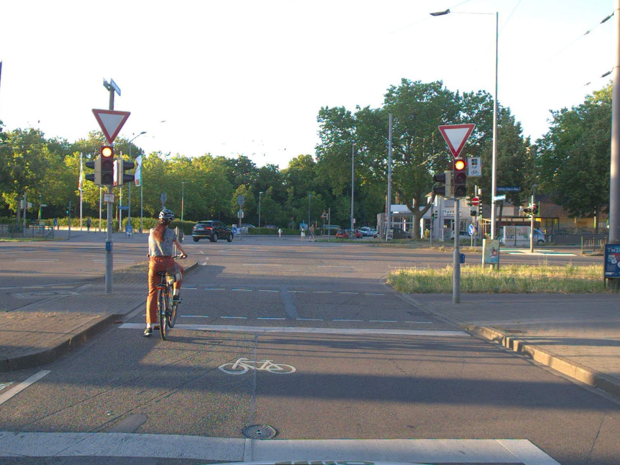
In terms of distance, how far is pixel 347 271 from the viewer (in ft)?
75.4

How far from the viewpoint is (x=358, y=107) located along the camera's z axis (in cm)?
6820

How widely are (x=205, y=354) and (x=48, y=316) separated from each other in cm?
327

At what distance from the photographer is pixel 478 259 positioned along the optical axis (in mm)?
30011

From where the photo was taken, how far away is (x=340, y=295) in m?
15.4

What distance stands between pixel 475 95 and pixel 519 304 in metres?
60.1

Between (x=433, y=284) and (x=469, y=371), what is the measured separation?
33.6ft

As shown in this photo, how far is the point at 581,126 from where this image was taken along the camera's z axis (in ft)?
228

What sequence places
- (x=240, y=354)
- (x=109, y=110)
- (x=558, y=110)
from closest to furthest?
(x=240, y=354)
(x=109, y=110)
(x=558, y=110)

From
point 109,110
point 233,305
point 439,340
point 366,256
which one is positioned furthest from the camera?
point 366,256

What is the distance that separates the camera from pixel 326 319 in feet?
37.7

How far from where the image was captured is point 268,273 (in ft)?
69.0

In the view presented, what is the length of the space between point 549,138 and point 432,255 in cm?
4390

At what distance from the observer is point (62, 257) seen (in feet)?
85.7

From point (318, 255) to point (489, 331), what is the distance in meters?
21.3

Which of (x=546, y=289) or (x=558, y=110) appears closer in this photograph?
(x=546, y=289)

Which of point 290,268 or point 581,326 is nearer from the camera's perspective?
point 581,326

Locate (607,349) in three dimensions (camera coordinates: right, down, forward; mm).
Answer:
(3774, 1421, 8082)

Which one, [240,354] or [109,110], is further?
[109,110]

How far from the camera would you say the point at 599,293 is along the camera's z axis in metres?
16.4

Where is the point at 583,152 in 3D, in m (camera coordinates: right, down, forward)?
(26.44, -7.40, 61.34)

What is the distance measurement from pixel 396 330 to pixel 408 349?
162cm

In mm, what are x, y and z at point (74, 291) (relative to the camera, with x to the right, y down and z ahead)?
(-5469, 1316, 14386)
